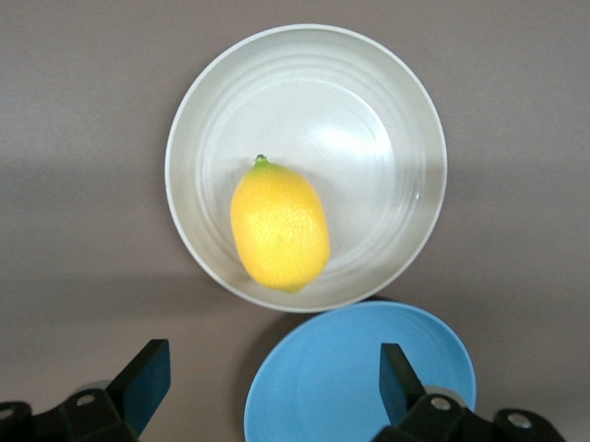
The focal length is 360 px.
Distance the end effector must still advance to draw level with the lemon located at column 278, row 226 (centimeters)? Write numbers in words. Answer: Five centimetres.
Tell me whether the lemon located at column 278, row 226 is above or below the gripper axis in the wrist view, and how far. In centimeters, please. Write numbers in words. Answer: Up six centimetres.
